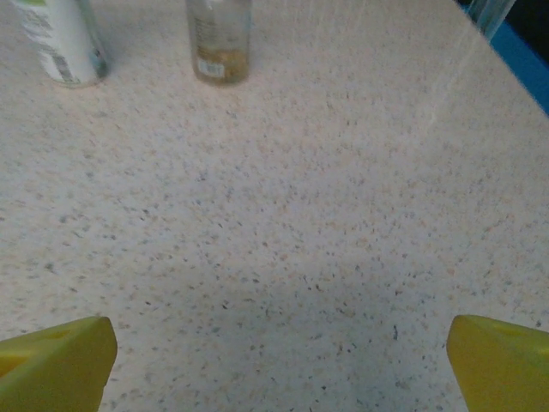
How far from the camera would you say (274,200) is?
22.5 centimetres

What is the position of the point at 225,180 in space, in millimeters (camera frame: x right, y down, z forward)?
(-35, -20, 231)

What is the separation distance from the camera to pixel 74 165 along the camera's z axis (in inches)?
8.90

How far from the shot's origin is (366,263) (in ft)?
0.67

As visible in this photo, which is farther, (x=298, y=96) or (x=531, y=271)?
(x=298, y=96)

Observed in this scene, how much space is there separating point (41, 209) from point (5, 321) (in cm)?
6.8

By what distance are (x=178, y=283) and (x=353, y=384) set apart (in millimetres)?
104

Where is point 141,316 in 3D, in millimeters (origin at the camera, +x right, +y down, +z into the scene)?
(-69, 55, 172)

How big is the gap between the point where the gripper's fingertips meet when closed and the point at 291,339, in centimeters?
8.7

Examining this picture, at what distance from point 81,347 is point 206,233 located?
0.13 m

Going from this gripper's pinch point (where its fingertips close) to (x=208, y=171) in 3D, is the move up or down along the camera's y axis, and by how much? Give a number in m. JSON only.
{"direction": "up", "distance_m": 0.061}

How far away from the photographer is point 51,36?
239mm

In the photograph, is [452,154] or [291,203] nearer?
[291,203]

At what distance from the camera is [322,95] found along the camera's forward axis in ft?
0.98

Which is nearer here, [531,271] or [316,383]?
[316,383]

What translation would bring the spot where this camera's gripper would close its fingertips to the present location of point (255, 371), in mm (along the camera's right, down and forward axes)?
(-11, 44, 69)

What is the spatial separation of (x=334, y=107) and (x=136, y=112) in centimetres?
16.3

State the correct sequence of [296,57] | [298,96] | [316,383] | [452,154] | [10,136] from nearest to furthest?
[316,383] → [10,136] → [452,154] → [298,96] → [296,57]

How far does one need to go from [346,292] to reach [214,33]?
8.30 inches

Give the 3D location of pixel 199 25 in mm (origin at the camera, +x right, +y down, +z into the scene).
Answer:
(-58, -140, 254)

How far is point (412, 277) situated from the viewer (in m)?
0.20

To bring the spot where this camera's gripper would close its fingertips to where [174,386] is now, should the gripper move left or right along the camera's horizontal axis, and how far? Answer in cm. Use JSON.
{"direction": "left", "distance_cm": 4.8}

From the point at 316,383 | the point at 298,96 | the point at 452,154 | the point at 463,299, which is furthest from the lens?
the point at 298,96

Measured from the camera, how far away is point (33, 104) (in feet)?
0.84

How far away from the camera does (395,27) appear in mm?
395

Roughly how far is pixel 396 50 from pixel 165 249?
32.3 cm

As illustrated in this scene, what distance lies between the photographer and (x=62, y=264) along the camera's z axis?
18.4 cm
